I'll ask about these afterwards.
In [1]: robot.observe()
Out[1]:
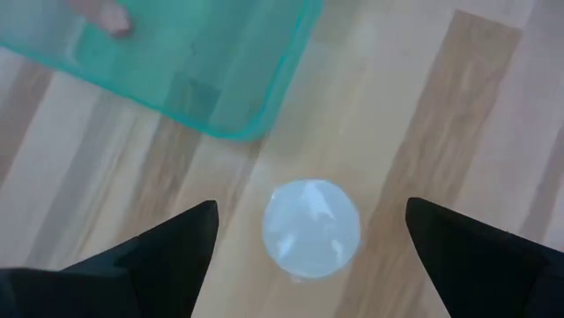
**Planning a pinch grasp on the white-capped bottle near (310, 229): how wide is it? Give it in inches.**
approx. 1.8 in

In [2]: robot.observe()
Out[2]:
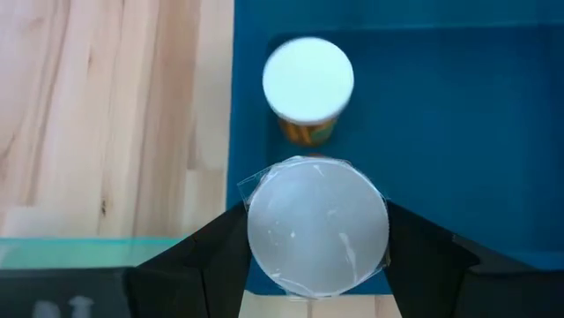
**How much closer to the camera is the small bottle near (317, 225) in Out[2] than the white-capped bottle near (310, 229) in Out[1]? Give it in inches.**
1.8 in

